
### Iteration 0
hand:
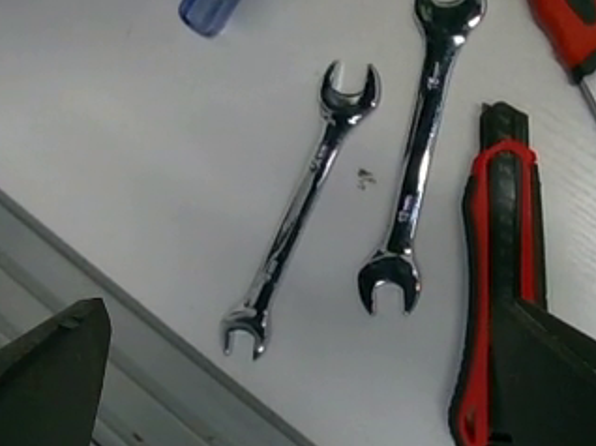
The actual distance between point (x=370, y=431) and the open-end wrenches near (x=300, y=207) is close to 10.7 centimeters.

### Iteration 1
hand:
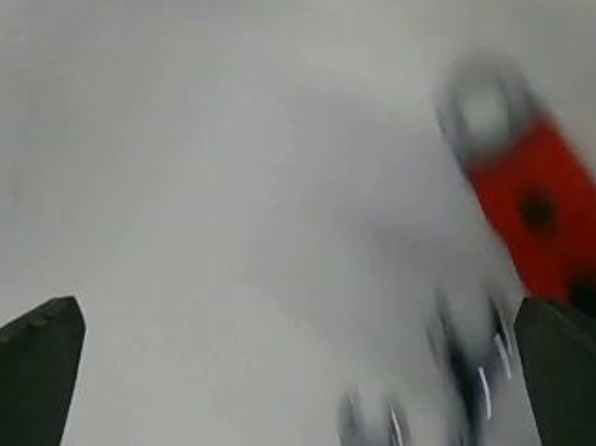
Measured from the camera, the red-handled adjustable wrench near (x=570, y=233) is 21.7 centimeters away.
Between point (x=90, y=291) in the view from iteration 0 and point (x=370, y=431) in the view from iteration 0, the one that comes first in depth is point (x=370, y=431) in the view from iteration 0.

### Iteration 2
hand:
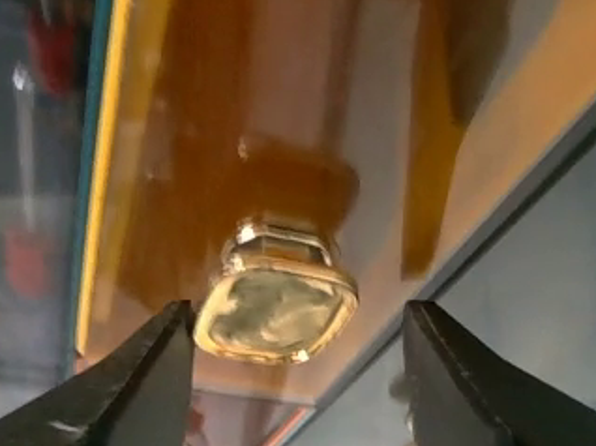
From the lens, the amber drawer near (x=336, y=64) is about 10.1 centimeters away.
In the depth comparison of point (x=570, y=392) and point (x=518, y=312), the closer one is point (x=518, y=312).
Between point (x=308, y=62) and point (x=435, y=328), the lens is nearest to point (x=308, y=62).
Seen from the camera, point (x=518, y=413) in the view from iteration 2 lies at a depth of 8.7 centimeters.
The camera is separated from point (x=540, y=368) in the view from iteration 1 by 13.7 centimeters.

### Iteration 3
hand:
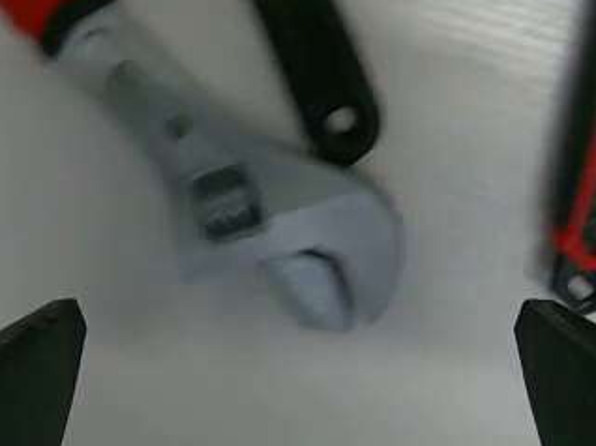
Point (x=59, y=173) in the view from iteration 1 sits 40.4 centimeters from the camera.
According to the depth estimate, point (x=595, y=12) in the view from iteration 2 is 9.2 centimeters from the camera.
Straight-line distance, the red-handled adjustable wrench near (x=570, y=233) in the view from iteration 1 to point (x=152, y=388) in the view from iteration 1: 22.5 centimeters.
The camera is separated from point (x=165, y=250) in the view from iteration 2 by 14.1 centimeters.
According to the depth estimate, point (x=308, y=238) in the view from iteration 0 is 34.5 centimeters from the camera.
